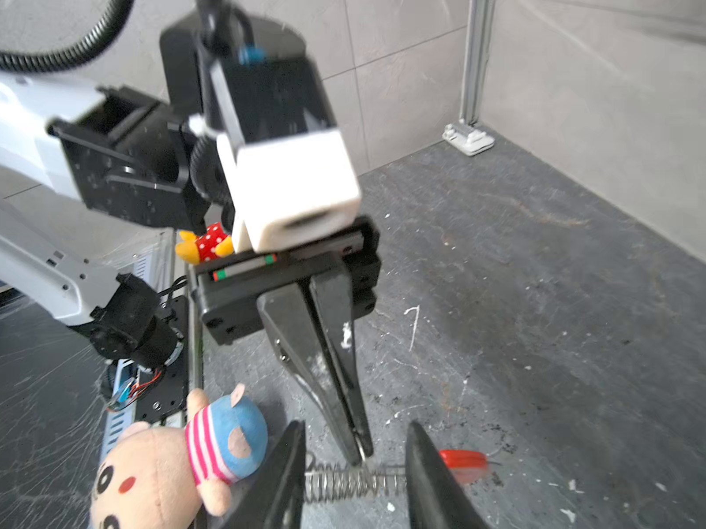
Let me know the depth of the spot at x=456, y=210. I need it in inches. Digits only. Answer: 21.8
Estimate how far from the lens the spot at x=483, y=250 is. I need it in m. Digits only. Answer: 0.485
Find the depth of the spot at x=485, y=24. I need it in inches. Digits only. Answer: 24.7
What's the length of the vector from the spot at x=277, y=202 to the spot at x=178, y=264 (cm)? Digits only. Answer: 62.1
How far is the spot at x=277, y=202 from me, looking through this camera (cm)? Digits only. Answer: 7.9
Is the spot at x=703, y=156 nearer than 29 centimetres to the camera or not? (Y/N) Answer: N
